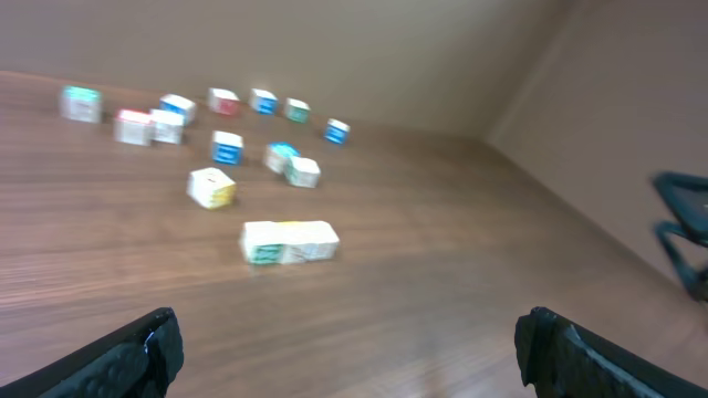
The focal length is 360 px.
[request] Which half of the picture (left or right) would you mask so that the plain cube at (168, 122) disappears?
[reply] left
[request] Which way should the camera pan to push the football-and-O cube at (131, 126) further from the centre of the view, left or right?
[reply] right
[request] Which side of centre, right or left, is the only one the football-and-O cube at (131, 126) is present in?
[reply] left
